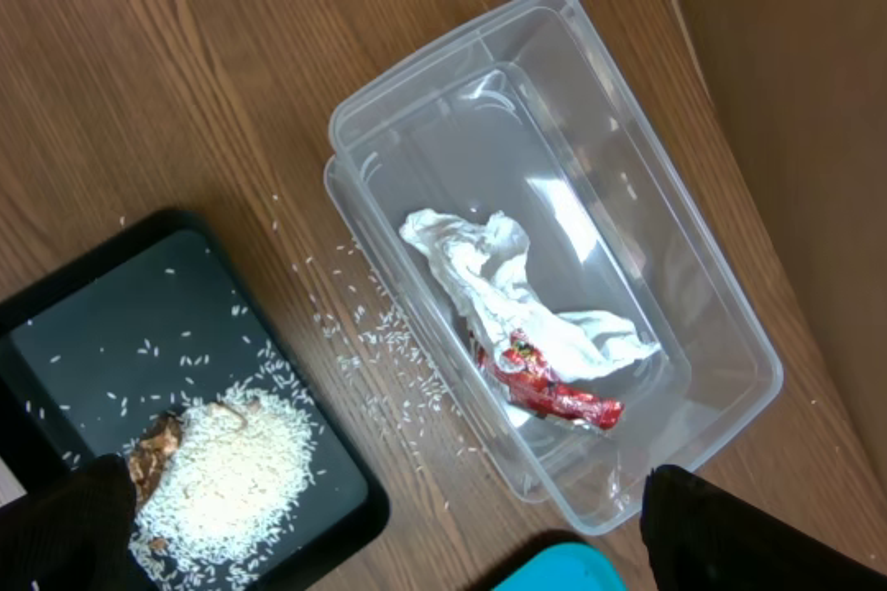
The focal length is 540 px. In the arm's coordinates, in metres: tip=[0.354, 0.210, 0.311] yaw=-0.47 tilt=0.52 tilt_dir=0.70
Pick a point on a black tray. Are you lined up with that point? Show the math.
Black tray: pixel (150, 289)
Where the gripper would land: (299, 348)
Gap right in the picture ≈ -0.106 m
Gap up in the picture ≈ 0.043 m
Picture right, in the arm's axes = (cos(yaw), sin(yaw)) = (cos(-0.47), sin(-0.47)) = (0.892, -0.453)
Picture up, in the arm's axes = (-sin(yaw), cos(yaw)) = (0.453, 0.892)
Move = gap right * picture right + gap up * picture up = -0.106 * (0.892, -0.453) + 0.043 * (0.453, 0.892) = (-0.075, 0.086) m
New position = tip + move = (0.354, 0.210) + (-0.075, 0.086) = (0.279, 0.296) m
Length of the move = sqrt((-0.075)^2 + 0.086^2) = 0.114 m
Lined up (within 0.02 m)? 0.114 >= 0.02, so no
